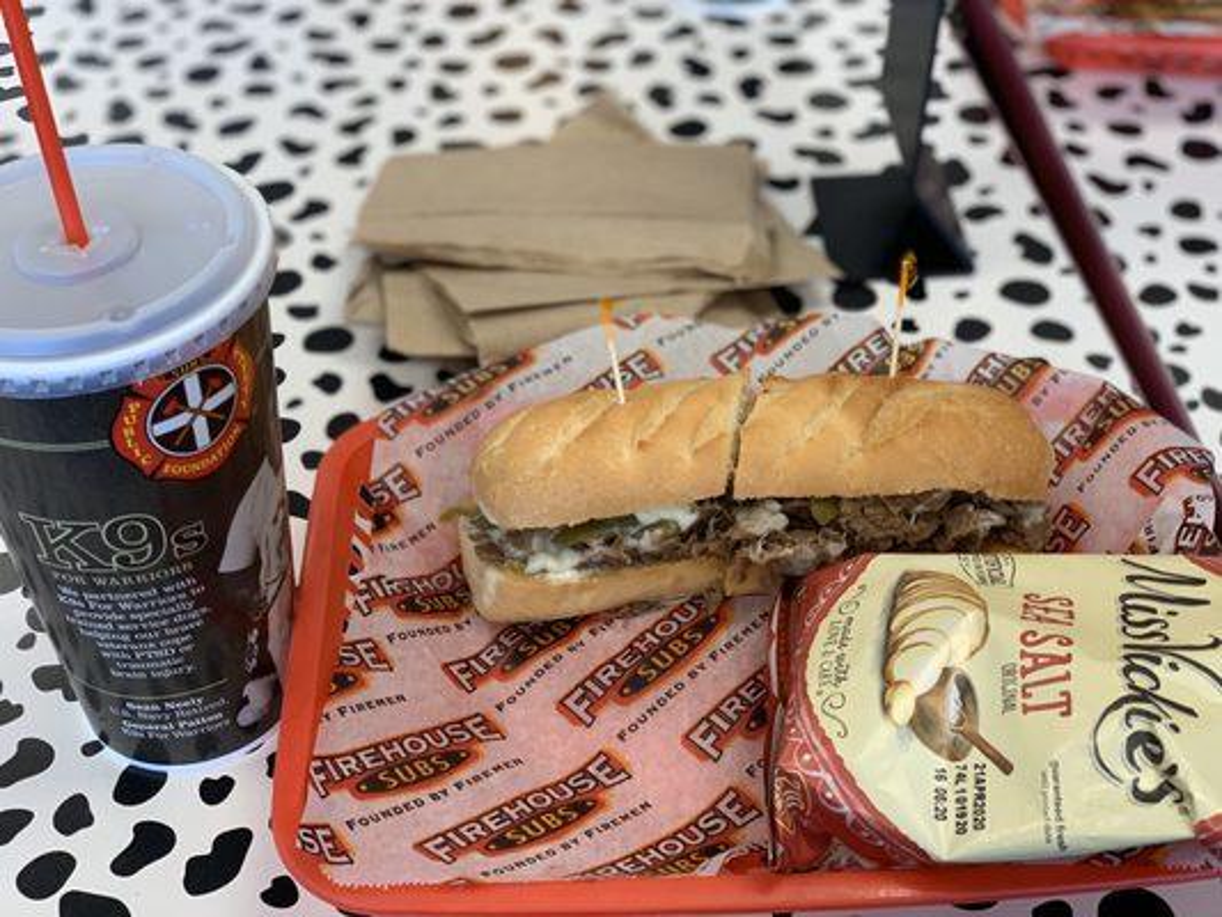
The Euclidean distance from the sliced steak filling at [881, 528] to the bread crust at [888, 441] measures 2.9 cm.
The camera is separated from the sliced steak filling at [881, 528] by 67.2 cm.
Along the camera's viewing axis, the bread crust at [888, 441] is 66.1 cm out.
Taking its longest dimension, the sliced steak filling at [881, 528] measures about 9.8 cm.
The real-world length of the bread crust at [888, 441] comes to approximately 9.4 cm.
